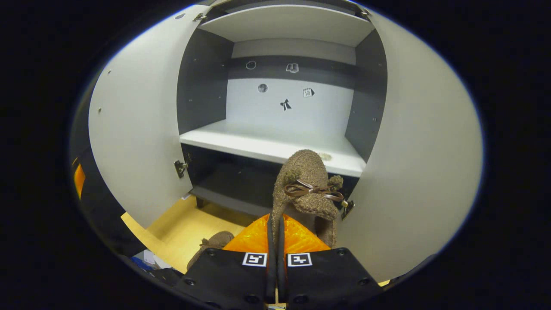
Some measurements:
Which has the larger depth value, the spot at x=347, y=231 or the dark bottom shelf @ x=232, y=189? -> The dark bottom shelf @ x=232, y=189, by depth.
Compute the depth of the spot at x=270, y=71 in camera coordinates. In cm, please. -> Approximately 42 cm.
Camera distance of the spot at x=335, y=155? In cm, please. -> Looks like 30 cm.
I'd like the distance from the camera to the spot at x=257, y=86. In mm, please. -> I'd say 457 mm.
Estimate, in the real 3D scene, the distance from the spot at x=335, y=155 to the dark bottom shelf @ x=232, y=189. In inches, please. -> They're about 13 in apart.
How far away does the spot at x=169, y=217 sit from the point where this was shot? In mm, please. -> The camera is 350 mm from the spot at x=169, y=217.
